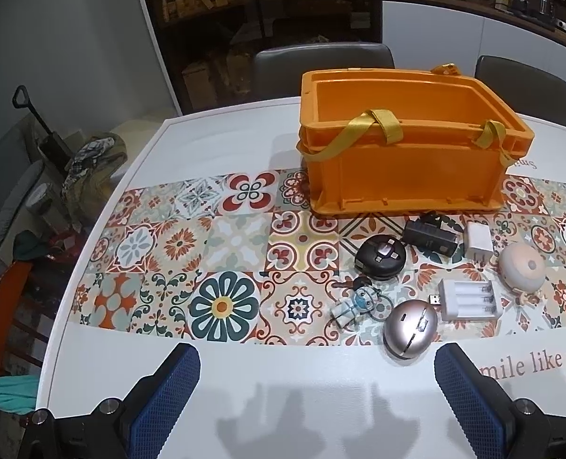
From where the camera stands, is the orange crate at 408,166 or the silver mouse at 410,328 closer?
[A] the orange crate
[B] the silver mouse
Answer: B
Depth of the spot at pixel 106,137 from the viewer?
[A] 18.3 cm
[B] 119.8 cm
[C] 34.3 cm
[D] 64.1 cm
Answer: B
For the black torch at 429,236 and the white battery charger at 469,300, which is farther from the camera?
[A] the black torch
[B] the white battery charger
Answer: A
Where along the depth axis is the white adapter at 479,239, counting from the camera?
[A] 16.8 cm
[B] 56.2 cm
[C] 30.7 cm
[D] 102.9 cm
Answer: C
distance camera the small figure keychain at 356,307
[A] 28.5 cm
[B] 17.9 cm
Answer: A
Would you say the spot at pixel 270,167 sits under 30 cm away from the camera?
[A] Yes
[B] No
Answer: B
